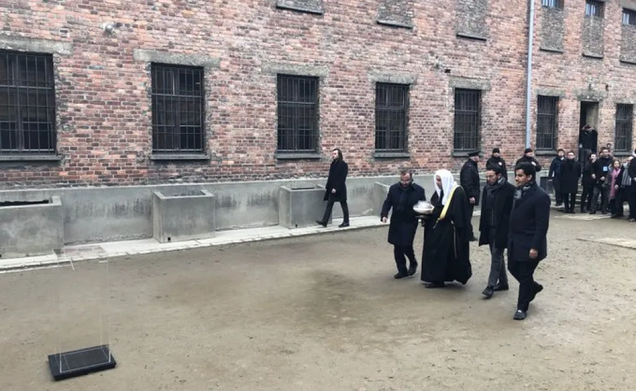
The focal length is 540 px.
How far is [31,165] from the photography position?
1003cm

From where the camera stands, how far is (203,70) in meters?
11.7

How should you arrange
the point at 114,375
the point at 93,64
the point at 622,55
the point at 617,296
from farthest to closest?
the point at 622,55 > the point at 93,64 > the point at 617,296 > the point at 114,375

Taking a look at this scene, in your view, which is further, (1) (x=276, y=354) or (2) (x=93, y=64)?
(2) (x=93, y=64)

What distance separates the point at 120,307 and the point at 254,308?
1675mm

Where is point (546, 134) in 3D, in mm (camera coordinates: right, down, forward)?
(7703, -2042, 18172)

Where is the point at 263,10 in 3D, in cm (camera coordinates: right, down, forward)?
(-124, -422, 1230)

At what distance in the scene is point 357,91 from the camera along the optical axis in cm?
1384

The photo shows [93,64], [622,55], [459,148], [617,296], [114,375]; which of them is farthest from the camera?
[622,55]

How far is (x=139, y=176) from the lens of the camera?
11.1 metres

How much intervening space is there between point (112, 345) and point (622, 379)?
475 centimetres

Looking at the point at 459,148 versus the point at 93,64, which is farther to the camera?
the point at 459,148

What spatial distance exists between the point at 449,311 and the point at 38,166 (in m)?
7.95

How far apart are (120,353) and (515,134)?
1490 cm

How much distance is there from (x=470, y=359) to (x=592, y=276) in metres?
4.13

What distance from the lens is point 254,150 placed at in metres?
12.4

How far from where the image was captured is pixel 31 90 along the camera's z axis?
10.1m

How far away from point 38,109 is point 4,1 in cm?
195

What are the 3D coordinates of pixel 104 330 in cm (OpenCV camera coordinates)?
(-210, 133, 531)

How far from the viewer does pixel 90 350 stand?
517 centimetres

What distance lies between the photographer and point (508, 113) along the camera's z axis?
55.6ft

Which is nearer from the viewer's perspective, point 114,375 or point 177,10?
point 114,375

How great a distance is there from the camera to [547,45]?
1761cm
